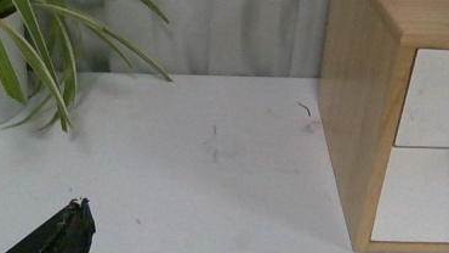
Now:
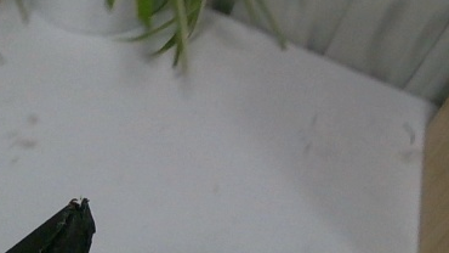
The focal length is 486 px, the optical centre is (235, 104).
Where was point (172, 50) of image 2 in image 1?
[60, 117]
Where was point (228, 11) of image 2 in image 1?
[107, 68]
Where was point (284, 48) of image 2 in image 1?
[169, 80]
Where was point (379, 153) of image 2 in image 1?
[282, 136]
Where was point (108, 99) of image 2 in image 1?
[9, 182]
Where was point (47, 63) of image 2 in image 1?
out of view
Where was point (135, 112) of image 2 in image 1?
[39, 184]
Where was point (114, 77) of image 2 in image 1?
[10, 161]
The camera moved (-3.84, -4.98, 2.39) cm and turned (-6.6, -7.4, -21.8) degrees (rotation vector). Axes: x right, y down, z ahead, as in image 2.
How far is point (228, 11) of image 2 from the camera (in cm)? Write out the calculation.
In image 1: (107, 68)
Lens distortion: small
With the camera's turn undone = (107, 68) rotated by (6.6, 7.4, 21.8) degrees = (202, -20)
Parallax in y = -20 − 11 = -31 px
Pixels from centre = -20 − 104 = -124 px
Depth = (focal length × move down − pixels from centre × move ahead) ÷ parallax = (486 × (-4.98) − (-124) × 2.39) ÷ (-31) = (-2420.28 − (-296.36)) ÷ (-31) = -2123.92 ÷ (-31) = 68.5 cm
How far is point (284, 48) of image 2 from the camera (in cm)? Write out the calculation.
In image 1: (169, 80)
Lens distortion: small
With the camera's turn undone = (169, 80) rotated by (6.6, 7.4, 21.8) degrees = (255, 14)
Parallax in y = 14 − 48 = -34 px
Pixels from centre = 14 − 104 = -90 px
Depth = (focal length × move down − pixels from centre × move ahead) ÷ parallax = (486 × (-4.98) − (-90) × 2.39) ÷ (-34) = (-2420.28 − (-215.1)) ÷ (-34) = -2205.18 ÷ (-34) = 64.9 cm
